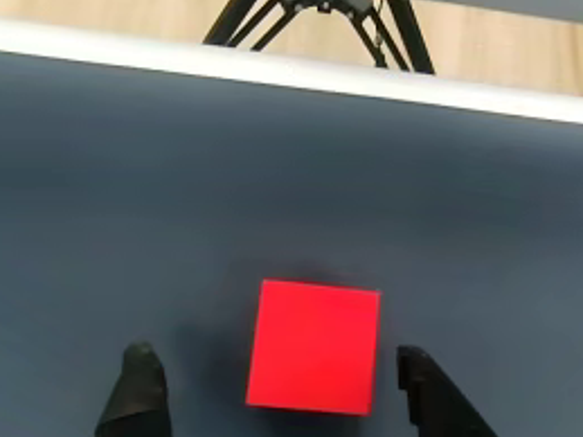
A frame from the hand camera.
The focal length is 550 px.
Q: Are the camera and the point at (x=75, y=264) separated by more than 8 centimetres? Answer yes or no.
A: yes
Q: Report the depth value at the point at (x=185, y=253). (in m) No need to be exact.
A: 0.18 metres
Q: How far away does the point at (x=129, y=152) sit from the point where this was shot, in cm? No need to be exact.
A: 18 centimetres
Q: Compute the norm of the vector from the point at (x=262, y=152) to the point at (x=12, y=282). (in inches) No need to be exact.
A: 3 inches
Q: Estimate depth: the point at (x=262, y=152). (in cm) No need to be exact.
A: 18 centimetres
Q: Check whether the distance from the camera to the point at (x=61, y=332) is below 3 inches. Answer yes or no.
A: no
